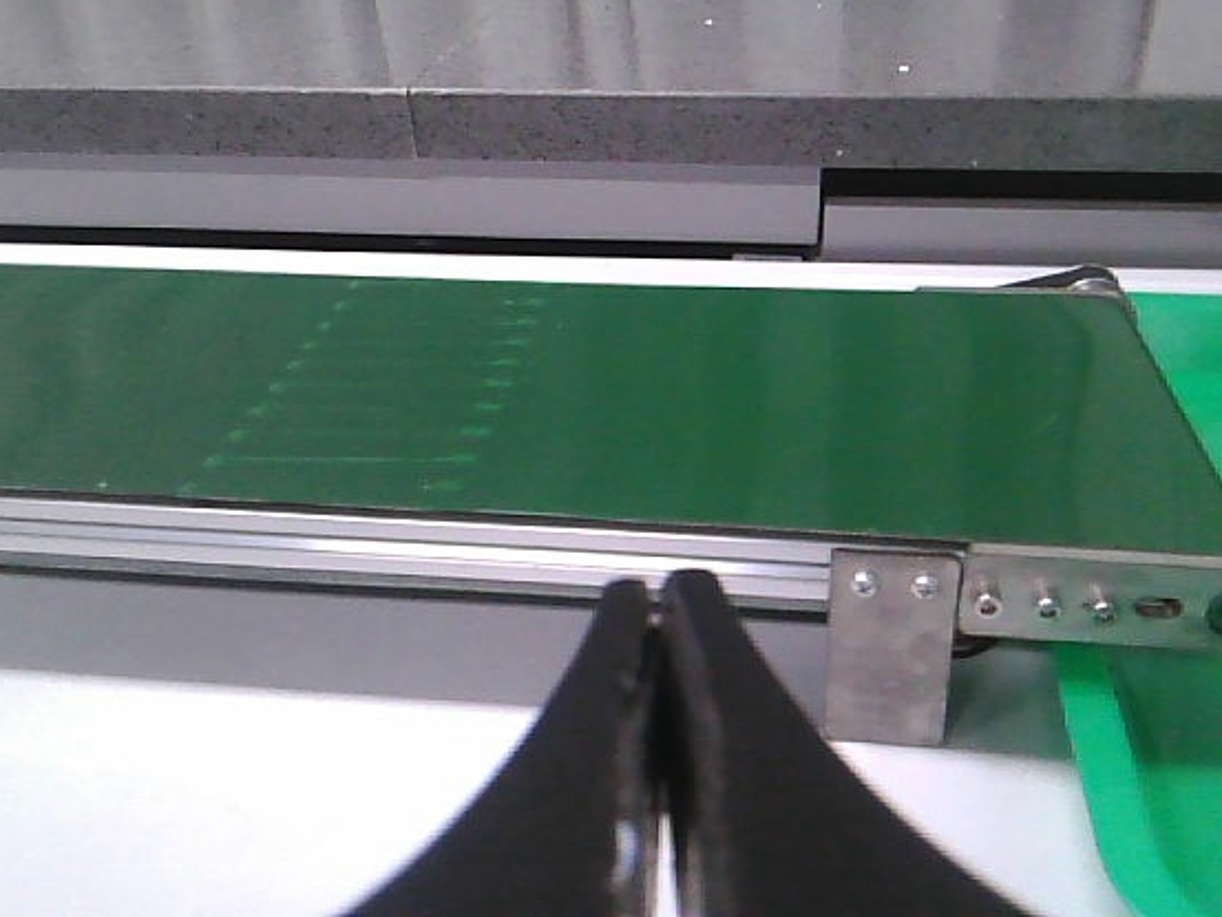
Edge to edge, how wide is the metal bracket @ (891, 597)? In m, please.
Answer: 0.032 m wide.
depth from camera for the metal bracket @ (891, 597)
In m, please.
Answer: Depth: 0.289 m.
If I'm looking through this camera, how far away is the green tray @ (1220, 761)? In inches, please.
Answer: 11.9 in or so.
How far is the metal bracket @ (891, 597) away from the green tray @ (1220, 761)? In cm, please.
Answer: Around 10.5 cm, point to point.
